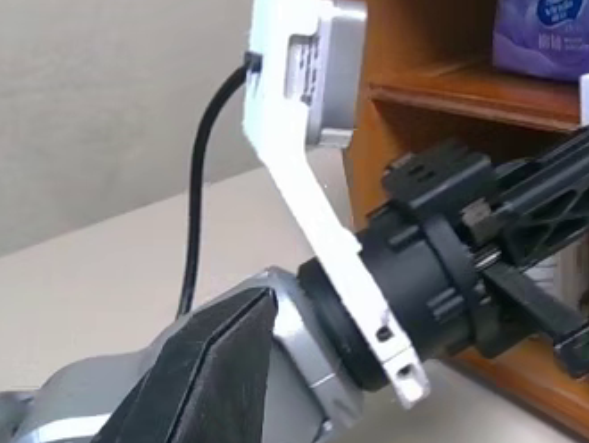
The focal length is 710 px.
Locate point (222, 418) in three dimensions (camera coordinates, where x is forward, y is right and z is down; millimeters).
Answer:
(86, -9, 24)

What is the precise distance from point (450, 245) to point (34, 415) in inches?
5.38

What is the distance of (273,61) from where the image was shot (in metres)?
0.197

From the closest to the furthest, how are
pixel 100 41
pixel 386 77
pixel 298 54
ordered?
1. pixel 298 54
2. pixel 386 77
3. pixel 100 41

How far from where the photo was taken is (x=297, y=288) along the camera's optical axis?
0.696 ft

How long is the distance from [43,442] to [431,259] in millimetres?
124

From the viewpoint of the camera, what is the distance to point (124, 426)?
0.250 ft

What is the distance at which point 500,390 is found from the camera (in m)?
0.371

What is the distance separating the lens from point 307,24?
19.8 cm

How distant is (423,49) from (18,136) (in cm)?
54.4

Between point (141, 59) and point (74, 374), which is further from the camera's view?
point (141, 59)

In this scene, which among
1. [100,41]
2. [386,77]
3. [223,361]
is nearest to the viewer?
[223,361]

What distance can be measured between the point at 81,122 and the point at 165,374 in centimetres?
78.6

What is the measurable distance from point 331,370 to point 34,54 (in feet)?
2.263

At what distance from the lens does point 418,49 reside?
402 mm

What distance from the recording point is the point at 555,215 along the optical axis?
0.217 m

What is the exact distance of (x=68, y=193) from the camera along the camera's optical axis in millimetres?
837

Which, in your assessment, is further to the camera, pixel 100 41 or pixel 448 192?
pixel 100 41

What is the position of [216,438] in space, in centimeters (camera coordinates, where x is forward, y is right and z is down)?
(8.3, -0.9, 2.6)

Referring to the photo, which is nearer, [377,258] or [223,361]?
[223,361]

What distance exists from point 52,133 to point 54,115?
0.020 meters

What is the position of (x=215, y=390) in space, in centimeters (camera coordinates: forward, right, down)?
(8.4, -0.9, 2.0)

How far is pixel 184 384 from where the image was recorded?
3.19 inches
